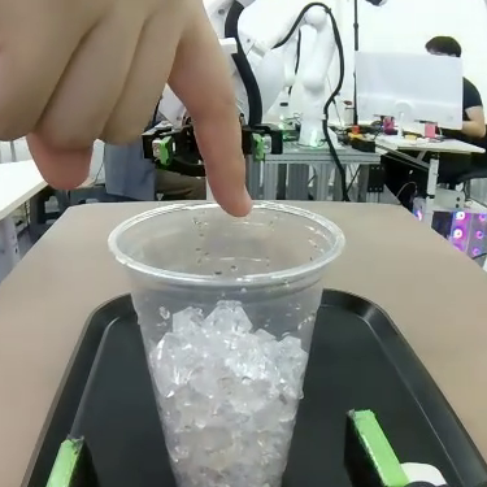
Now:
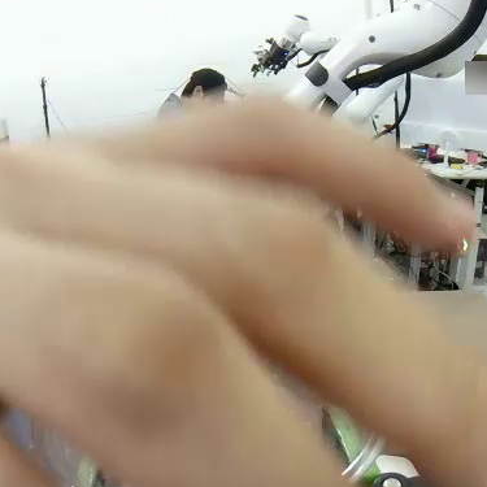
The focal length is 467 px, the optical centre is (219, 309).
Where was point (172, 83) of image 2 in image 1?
hidden
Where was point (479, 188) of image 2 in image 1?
[434, 160]
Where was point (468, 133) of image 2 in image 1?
[422, 104]
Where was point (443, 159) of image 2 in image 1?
[397, 130]
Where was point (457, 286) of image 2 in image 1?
hidden
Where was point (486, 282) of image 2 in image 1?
hidden
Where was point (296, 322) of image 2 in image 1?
out of view
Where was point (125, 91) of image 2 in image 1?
hidden
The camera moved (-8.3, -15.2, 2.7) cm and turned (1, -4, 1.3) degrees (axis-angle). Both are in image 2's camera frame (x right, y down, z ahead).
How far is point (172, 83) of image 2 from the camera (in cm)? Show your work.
Match in image 1: hidden, so can't triangulate
Depth ≈ 360.9 cm
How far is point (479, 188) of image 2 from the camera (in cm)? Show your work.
Match in image 1: (434, 160)
Lens distortion: too large to triangulate
Depth ≈ 209.3 cm
